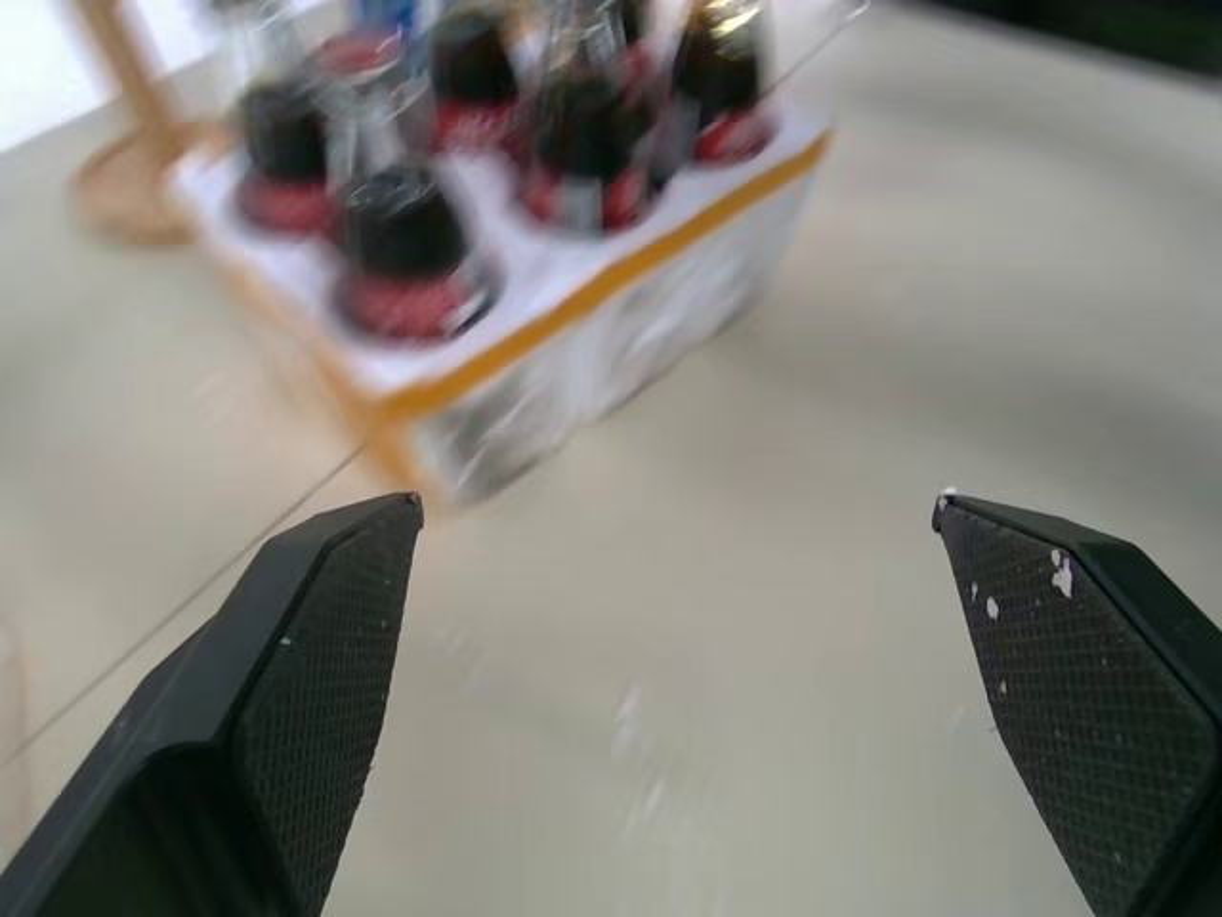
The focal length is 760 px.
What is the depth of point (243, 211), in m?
0.310
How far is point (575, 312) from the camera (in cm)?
29.8
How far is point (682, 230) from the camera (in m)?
0.317
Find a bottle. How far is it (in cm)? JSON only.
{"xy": [583, 182], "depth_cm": 30.2}
